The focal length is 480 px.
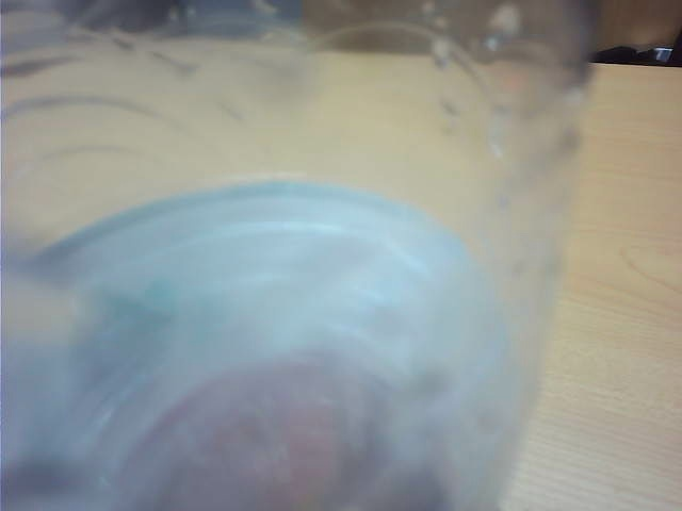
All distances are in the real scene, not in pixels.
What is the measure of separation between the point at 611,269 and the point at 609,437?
119 millimetres

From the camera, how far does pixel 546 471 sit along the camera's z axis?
18.4 cm

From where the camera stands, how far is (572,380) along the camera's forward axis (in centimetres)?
21.8

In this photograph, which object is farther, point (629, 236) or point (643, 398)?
point (629, 236)

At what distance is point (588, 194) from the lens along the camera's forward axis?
354 millimetres

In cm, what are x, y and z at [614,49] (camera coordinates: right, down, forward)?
(60.9, -46.7, 110.8)

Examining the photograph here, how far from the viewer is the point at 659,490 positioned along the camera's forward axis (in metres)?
0.17

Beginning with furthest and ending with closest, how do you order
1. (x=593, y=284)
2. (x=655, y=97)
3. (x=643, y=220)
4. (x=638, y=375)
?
1. (x=655, y=97)
2. (x=643, y=220)
3. (x=593, y=284)
4. (x=638, y=375)

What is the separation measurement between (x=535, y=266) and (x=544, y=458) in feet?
0.42

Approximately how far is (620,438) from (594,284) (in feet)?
0.33

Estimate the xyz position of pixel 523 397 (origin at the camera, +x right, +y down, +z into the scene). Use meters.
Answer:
(0.077, 0.063, 0.213)

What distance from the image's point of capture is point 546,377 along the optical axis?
8.71 inches

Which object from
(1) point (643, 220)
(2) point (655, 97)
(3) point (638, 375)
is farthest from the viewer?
(2) point (655, 97)

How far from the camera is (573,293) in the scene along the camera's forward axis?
0.27m

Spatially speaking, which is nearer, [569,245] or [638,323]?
[638,323]

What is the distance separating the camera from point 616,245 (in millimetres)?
301

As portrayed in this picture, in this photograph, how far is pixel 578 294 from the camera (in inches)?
10.48

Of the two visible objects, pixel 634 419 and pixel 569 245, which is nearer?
pixel 634 419

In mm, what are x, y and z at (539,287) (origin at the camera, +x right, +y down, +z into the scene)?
(108, 19, 273)

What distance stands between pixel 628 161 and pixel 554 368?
24.9 centimetres

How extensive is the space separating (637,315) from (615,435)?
3.17 inches

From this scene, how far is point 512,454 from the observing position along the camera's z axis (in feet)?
0.63
